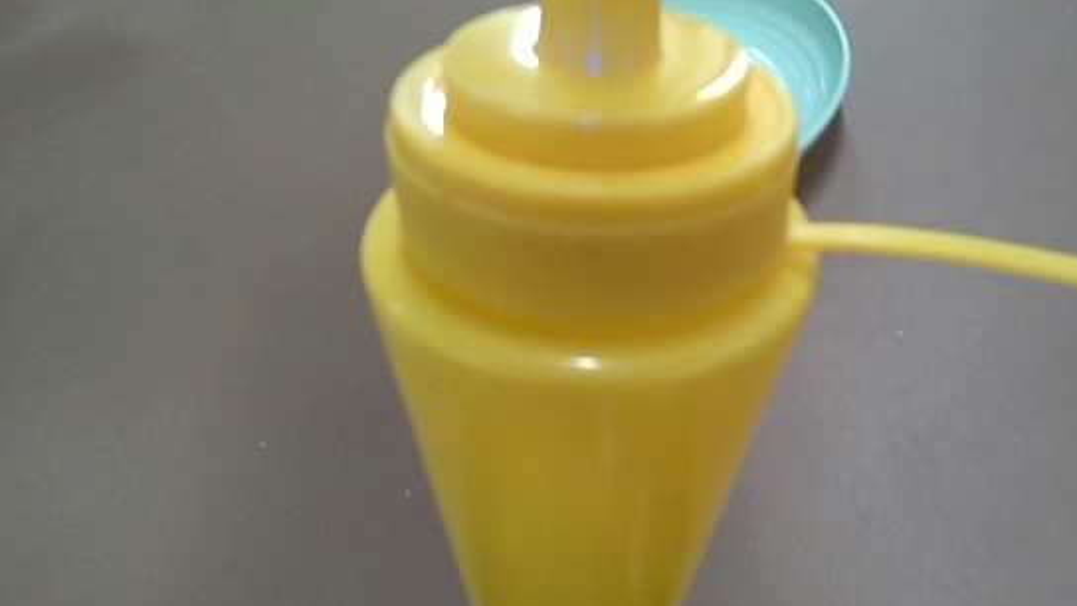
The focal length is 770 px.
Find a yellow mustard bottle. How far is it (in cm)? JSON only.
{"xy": [590, 290], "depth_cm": 6.9}
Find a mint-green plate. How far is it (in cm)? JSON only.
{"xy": [781, 22], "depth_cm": 41.5}
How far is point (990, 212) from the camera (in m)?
0.331
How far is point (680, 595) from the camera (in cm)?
10.3
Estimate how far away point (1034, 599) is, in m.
0.241
